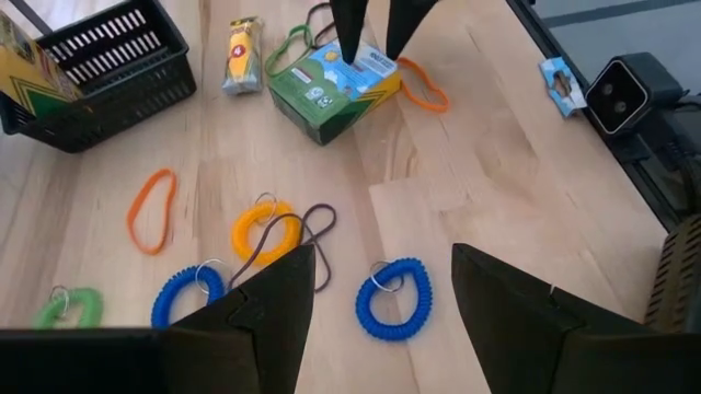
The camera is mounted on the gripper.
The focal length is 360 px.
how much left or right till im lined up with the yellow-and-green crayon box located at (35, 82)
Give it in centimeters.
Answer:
Left 26.8 cm
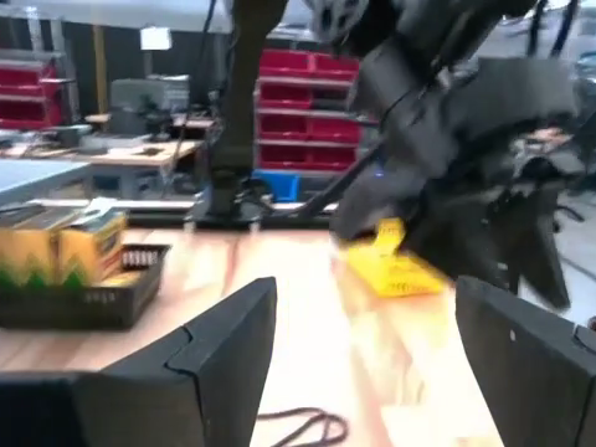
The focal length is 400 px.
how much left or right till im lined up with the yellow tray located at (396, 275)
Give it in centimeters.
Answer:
Right 6.3 cm
